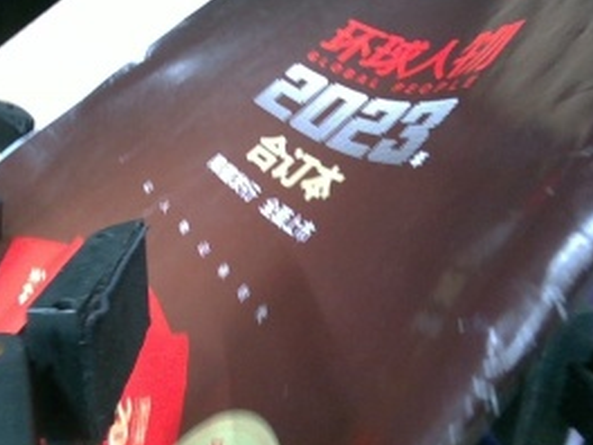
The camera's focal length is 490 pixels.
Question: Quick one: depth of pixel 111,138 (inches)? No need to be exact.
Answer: 7 inches

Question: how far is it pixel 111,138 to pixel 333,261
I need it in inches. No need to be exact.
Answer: 4 inches

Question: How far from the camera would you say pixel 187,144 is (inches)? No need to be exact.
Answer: 7 inches

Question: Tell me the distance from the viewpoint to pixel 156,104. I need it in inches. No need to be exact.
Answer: 7 inches

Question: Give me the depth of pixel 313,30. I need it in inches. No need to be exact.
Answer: 7 inches

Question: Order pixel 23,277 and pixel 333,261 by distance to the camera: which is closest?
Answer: Pixel 333,261

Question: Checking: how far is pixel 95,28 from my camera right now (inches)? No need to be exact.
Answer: 13 inches

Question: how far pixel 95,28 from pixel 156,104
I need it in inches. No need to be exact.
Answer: 7 inches

